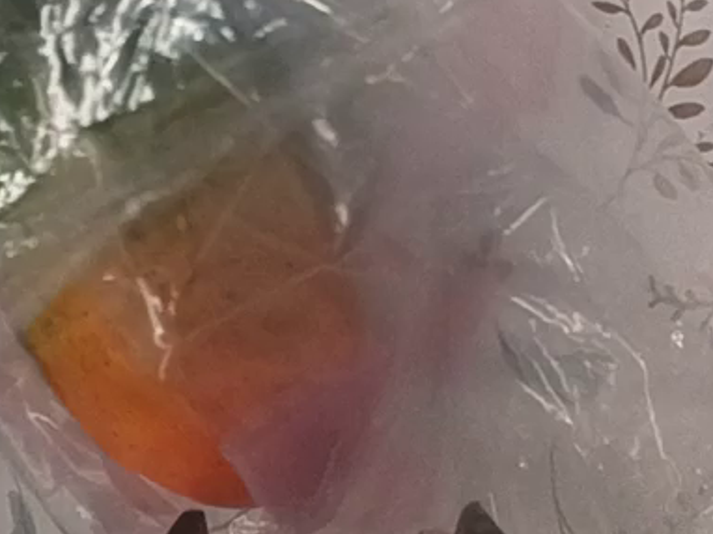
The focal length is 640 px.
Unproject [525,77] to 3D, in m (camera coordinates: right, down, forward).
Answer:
(0.035, -0.039, 0.124)

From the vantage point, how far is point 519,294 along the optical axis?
12.9cm

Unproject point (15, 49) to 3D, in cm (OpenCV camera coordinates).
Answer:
(-8.1, -5.1, 13.0)

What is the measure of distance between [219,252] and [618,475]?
10.1cm

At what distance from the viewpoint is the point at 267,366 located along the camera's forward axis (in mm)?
130

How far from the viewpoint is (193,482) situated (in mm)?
129

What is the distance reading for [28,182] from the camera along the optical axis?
13.3cm

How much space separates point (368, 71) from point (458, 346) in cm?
6.0

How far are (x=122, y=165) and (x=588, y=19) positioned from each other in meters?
0.11

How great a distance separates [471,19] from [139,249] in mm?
86

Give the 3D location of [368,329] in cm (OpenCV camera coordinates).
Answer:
(0.3, 1.3, 13.2)

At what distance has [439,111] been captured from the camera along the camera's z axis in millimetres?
127

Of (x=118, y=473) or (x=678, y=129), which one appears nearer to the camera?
(x=678, y=129)

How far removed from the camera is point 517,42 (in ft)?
0.41

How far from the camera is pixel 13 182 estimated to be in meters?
0.13

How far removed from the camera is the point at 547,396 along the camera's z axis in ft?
0.43

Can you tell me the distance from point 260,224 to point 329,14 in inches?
1.85

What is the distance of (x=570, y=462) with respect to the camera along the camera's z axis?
0.13 metres

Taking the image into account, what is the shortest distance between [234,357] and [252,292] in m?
0.01
